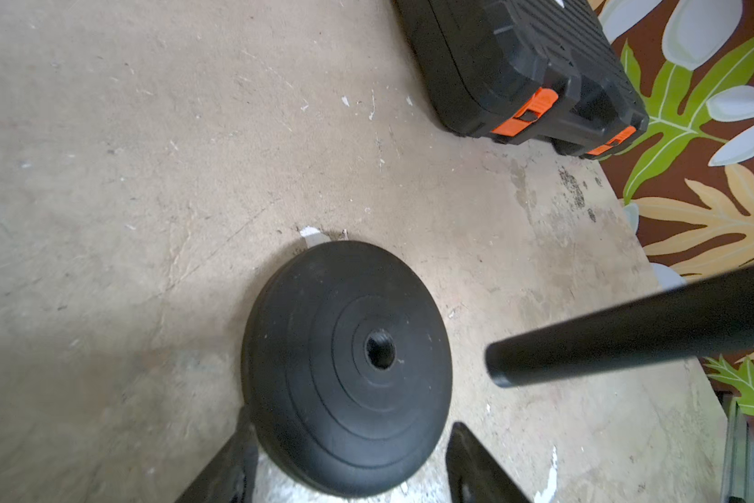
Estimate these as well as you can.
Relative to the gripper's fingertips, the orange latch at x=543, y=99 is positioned 156 millimeters to the right, 91 millimeters up and 226 millimeters forward.
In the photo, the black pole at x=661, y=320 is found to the right of the gripper.
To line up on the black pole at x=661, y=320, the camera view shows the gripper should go up.
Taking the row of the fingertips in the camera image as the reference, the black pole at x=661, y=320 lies above it.
